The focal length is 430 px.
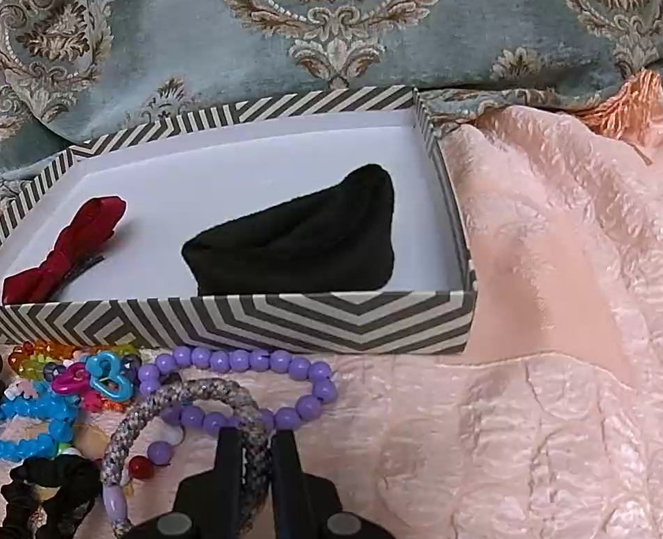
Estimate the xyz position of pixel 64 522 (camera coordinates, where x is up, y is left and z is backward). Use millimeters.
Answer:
(-90, 93, -109)

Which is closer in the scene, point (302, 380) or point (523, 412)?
point (523, 412)

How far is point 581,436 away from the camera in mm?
123

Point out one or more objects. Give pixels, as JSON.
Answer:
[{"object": "purple bead bracelet", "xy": [260, 367]}, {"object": "grey braided bracelet", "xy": [192, 404]}]

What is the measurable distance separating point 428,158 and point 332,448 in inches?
7.49

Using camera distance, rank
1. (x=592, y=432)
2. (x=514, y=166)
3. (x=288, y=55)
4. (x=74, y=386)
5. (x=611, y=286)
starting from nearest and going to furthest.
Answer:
(x=592, y=432)
(x=74, y=386)
(x=611, y=286)
(x=514, y=166)
(x=288, y=55)

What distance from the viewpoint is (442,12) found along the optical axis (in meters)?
0.328

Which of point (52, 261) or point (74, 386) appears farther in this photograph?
point (52, 261)

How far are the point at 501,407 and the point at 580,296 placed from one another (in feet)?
0.244

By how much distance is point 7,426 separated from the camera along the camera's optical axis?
0.513ft

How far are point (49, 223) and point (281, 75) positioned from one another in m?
0.247

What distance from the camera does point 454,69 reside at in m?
0.346

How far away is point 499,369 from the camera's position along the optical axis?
155mm

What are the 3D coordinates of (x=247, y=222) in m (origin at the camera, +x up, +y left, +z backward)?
(0.021, 0.036, -0.181)

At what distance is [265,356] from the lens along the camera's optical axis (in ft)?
0.567

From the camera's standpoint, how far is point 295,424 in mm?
149

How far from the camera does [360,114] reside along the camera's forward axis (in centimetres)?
33.0

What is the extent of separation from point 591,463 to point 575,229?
15.5 cm
